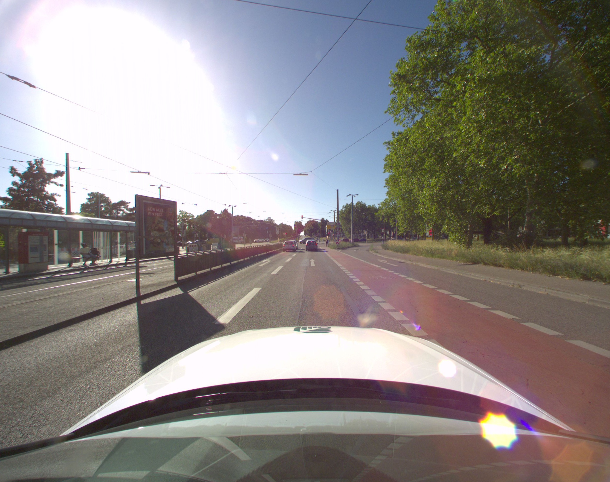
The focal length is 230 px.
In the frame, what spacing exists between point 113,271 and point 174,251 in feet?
21.1

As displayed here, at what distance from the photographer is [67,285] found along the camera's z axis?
27.2ft

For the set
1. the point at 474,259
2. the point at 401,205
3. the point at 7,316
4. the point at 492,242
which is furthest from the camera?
the point at 401,205

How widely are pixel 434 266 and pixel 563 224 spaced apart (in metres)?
15.1

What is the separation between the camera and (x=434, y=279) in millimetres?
8775

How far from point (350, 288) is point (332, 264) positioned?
706 centimetres

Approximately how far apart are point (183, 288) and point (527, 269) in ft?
43.4

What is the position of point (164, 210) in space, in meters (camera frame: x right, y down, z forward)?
(-5.01, -0.99, 7.92)

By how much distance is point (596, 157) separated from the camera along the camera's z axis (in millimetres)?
10821

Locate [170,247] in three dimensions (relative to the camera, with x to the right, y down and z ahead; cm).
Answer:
(-496, 28, 813)

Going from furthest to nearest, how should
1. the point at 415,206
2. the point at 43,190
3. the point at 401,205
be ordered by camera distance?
the point at 401,205
the point at 415,206
the point at 43,190

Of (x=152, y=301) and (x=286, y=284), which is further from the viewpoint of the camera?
(x=286, y=284)

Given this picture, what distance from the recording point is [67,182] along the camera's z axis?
2290 centimetres

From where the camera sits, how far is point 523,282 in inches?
295

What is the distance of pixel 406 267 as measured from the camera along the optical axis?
12917 millimetres

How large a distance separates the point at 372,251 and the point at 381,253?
4225 mm

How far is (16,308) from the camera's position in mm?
4967

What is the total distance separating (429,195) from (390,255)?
6.20 meters

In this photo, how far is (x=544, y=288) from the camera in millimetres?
6633

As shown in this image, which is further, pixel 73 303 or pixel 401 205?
pixel 401 205

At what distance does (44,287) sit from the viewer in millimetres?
7924

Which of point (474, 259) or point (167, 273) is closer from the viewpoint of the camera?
point (167, 273)

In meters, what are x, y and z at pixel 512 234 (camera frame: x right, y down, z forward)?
(12.32, -0.30, 13.84)
